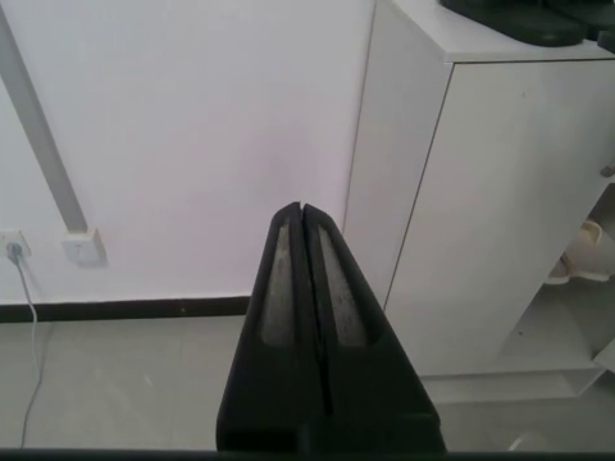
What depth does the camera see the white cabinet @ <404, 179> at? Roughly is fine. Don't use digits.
Forty-nine centimetres.
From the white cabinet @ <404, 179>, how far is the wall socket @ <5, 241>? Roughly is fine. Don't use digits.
Seventy-one centimetres.
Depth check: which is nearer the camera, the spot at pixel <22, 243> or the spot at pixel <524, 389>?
The spot at pixel <22, 243>.
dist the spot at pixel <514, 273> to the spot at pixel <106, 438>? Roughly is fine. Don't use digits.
Seventy-four centimetres.
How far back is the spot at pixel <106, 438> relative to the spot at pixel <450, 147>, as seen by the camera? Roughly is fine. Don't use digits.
Thirty centimetres.
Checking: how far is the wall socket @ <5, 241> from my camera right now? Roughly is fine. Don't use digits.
Seventy-one centimetres.
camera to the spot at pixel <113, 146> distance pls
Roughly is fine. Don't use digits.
Sixty-four centimetres.
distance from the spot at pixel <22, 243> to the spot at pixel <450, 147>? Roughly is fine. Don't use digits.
Seventy-four centimetres.
